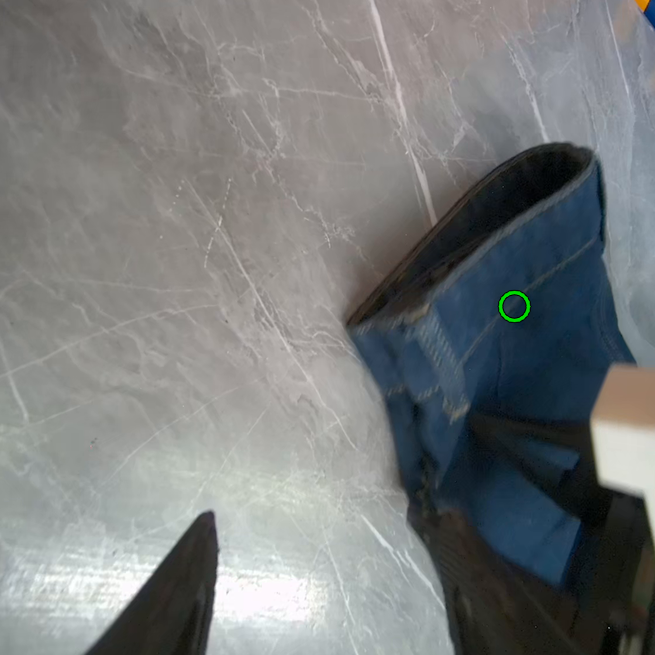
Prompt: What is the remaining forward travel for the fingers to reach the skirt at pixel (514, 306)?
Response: 12.7 centimeters

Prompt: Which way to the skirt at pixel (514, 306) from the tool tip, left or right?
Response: Right

